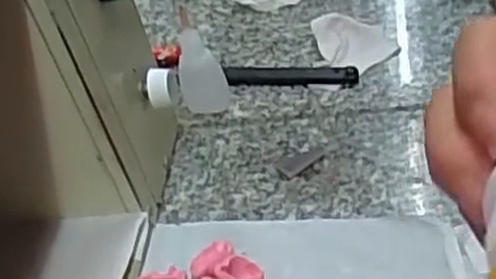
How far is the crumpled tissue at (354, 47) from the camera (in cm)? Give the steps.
Opposite edges: (310, 23), (398, 52)
Real size ≈ 7.4 cm
Size in pixels = √((398 - 310)² + (52 - 23)²) = 93 px
Focal length ≈ 750 px
Distance from the camera = focal length · real size / size in pixels = 750 · 7.4 / 93 = 59.7 cm
